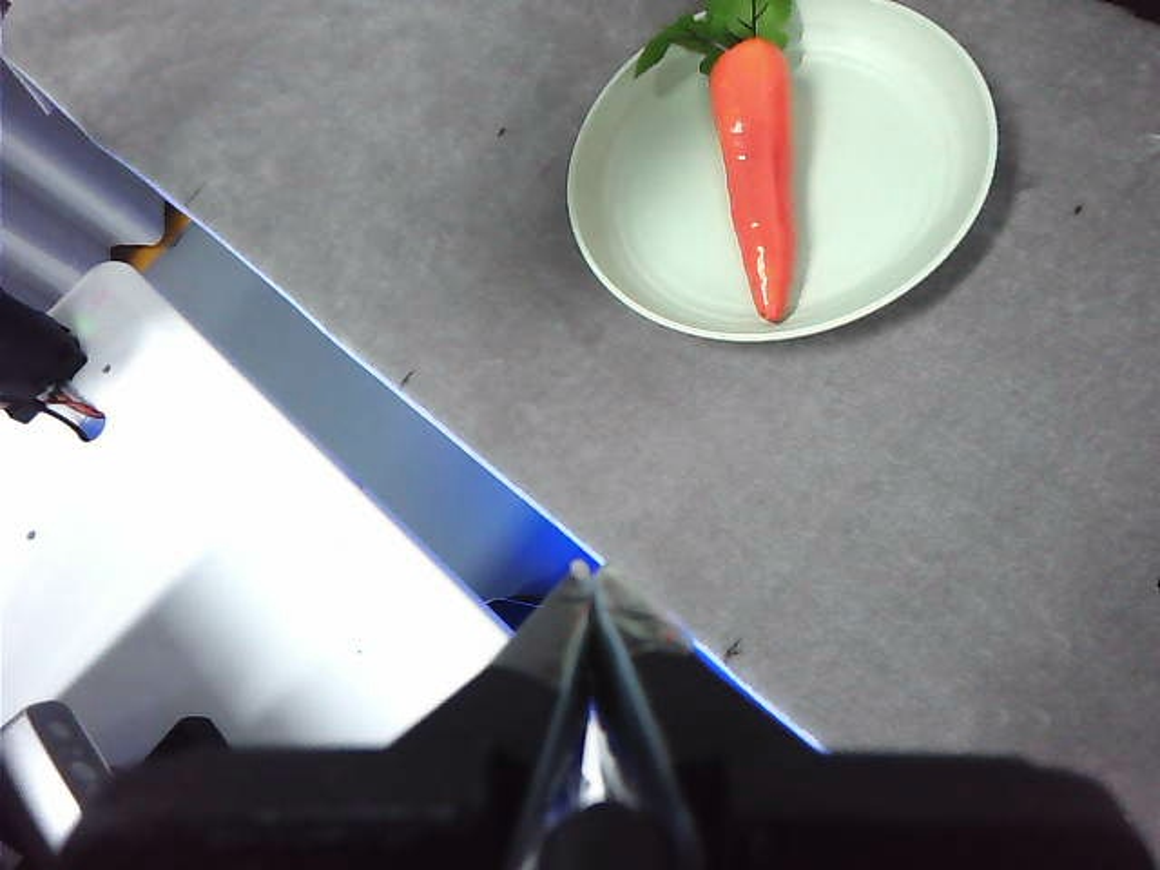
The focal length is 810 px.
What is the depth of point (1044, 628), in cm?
31.1
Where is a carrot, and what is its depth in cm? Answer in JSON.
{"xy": [758, 162], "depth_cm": 37.7}
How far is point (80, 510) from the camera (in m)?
0.464
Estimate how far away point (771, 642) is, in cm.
33.7
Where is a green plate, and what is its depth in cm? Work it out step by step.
Position in the image: (889, 180)
Edge pixels: (578, 247), (993, 103)
Size in the image = sqrt((993 - 578)^2 + (247 - 103)^2) = 439 px
True size: about 19.6 cm
Distance from the camera = focal length * true size / size in the image = 810 * 19.6 / 439 = 36.2 cm
